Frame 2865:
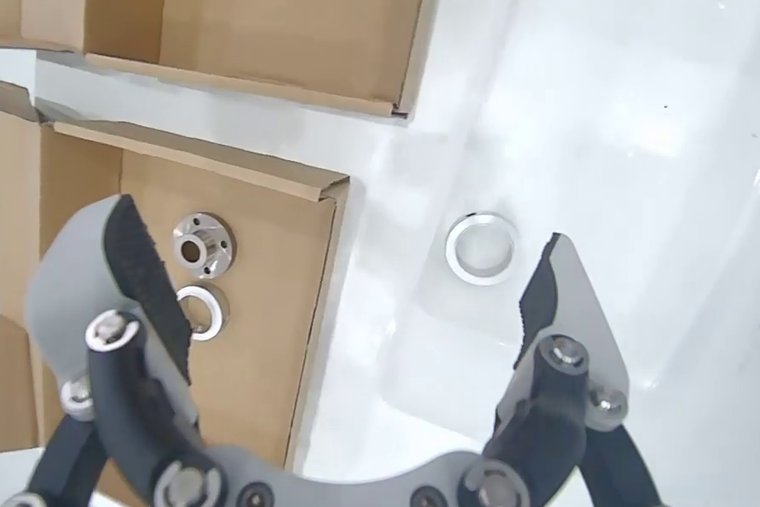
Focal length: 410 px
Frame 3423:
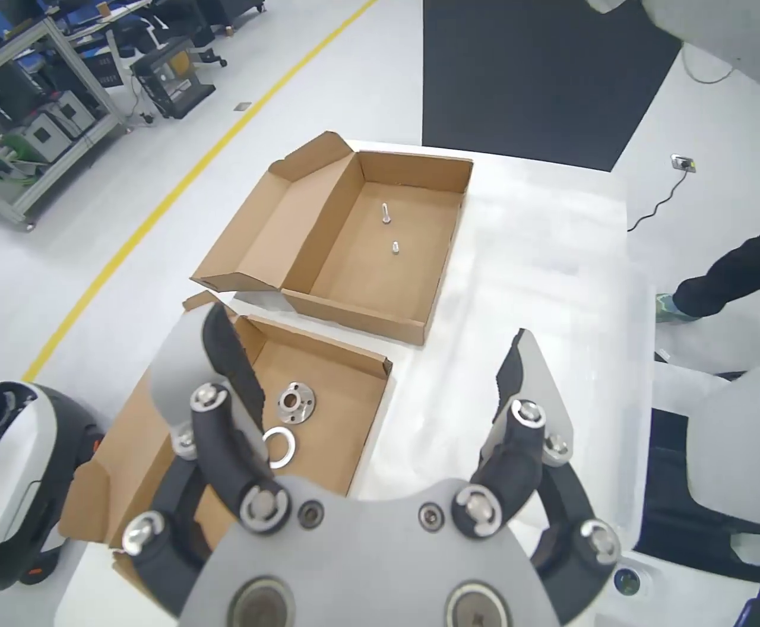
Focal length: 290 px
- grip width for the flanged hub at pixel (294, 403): 56 mm
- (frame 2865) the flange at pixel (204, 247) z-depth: 320 mm
